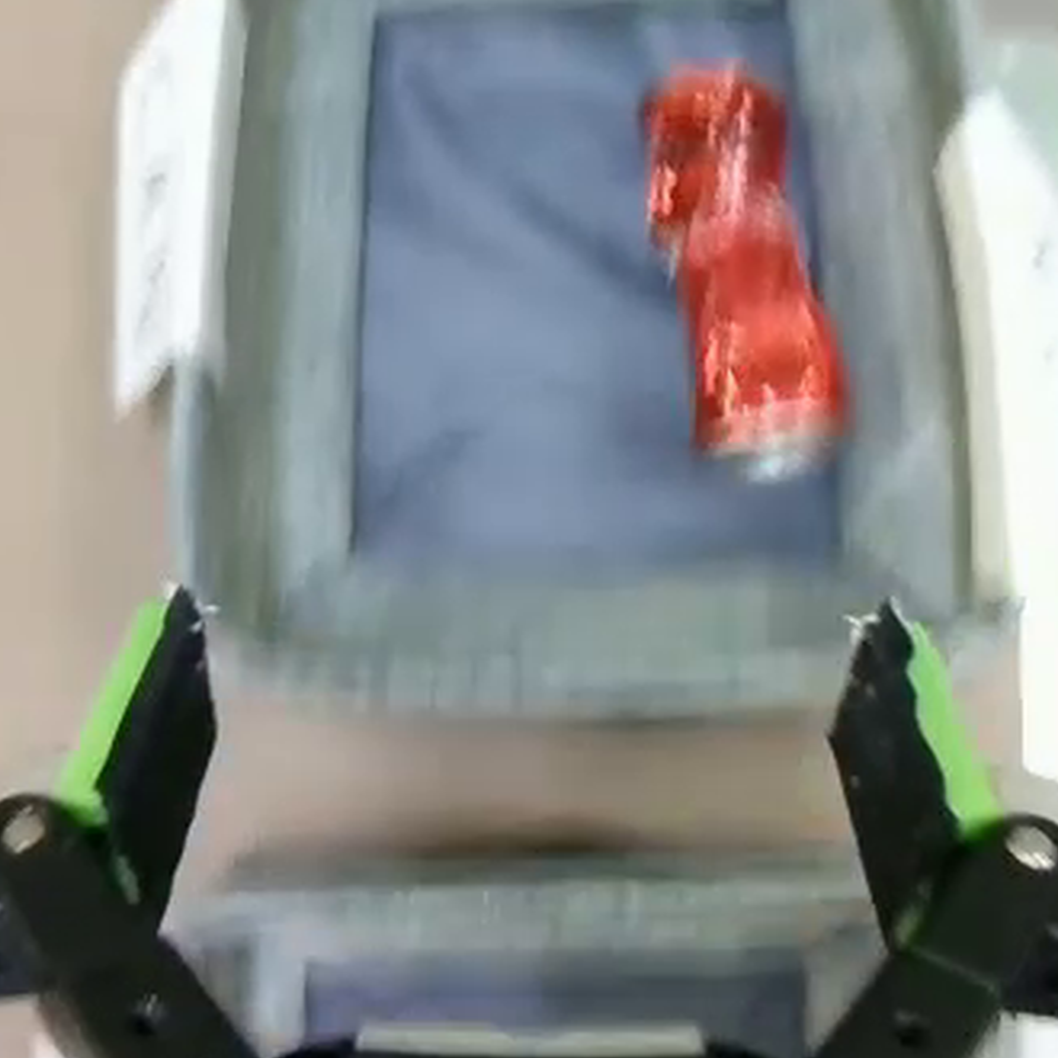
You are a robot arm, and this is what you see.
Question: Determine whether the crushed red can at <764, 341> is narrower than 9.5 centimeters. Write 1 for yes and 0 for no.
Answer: 1

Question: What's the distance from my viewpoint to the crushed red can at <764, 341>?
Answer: It's about 0.338 meters away.

